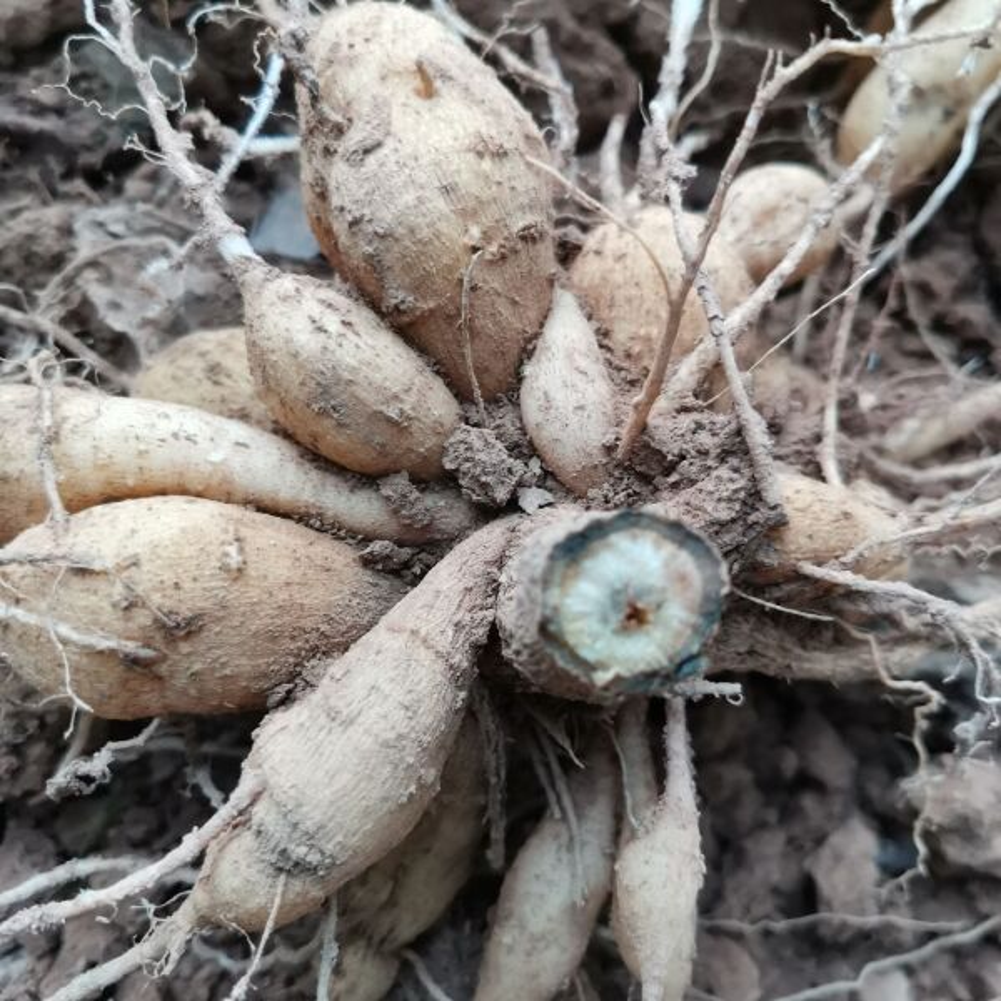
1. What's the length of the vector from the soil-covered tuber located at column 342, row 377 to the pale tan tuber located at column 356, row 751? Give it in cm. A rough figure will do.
Just about 8 cm.
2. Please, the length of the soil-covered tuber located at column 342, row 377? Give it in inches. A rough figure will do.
Estimated 2 in.
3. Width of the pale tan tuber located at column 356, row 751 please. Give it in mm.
Approximately 32 mm.
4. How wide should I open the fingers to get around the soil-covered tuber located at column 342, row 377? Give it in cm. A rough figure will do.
My estimate is 3 cm.
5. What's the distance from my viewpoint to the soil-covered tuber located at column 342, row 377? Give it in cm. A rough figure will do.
It's about 31 cm away.
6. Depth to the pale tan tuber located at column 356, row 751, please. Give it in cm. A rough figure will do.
Somewhere near 29 cm.
